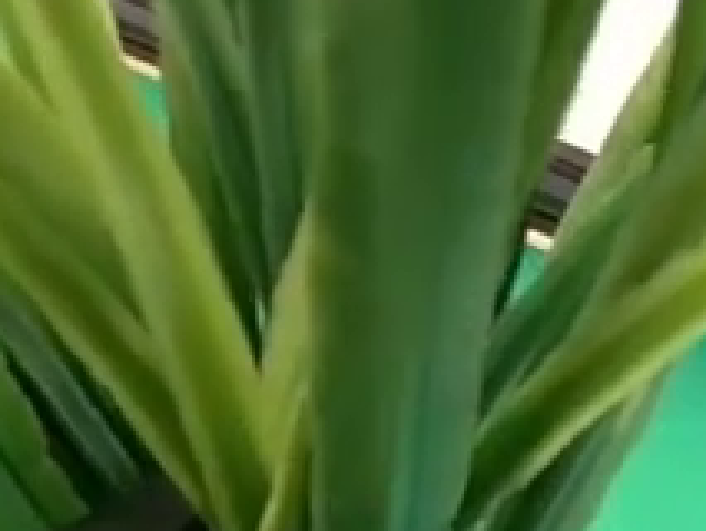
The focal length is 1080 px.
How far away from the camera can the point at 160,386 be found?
0.085m

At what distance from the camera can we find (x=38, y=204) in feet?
0.271

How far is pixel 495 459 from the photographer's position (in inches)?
3.32

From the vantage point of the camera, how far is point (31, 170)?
8.2 centimetres

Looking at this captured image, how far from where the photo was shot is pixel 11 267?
85 mm

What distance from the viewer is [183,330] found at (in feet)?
0.262

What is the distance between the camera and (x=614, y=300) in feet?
0.266

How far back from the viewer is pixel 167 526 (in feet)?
0.270
